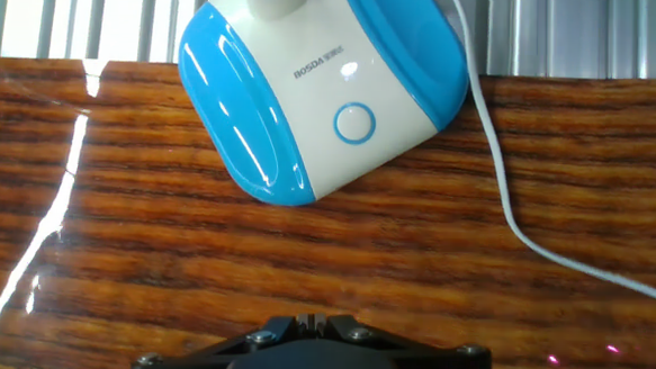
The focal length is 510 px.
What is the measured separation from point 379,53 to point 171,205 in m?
0.17

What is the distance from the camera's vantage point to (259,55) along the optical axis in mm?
320

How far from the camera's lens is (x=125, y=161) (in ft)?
1.18

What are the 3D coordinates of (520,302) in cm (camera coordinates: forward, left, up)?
(32.1, -12.0, -7.3)

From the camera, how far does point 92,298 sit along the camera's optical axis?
34.9cm

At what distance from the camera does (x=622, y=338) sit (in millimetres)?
312

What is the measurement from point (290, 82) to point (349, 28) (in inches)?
1.95

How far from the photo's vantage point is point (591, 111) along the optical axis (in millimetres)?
328

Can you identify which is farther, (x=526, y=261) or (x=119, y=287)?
(x=119, y=287)

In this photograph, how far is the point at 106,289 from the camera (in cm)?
34.9

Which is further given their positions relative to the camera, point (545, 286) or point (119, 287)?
point (119, 287)

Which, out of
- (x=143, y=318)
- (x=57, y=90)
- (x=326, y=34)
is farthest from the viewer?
(x=57, y=90)

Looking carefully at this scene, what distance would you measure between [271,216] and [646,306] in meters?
0.24

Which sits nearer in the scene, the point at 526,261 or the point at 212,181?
the point at 526,261

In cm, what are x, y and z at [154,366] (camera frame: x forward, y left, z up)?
(11.2, 3.8, -4.0)

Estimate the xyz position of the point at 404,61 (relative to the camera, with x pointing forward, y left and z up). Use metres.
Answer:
(0.313, -0.047, 0.076)

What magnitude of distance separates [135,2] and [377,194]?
22.5 cm

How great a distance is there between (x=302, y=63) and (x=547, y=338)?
0.23 meters

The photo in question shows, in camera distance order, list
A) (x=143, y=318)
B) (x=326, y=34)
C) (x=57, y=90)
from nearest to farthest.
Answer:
1. (x=326, y=34)
2. (x=143, y=318)
3. (x=57, y=90)

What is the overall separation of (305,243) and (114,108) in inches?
6.65

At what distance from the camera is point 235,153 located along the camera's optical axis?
324 mm

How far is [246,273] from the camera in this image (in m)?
0.34

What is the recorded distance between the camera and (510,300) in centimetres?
32.1
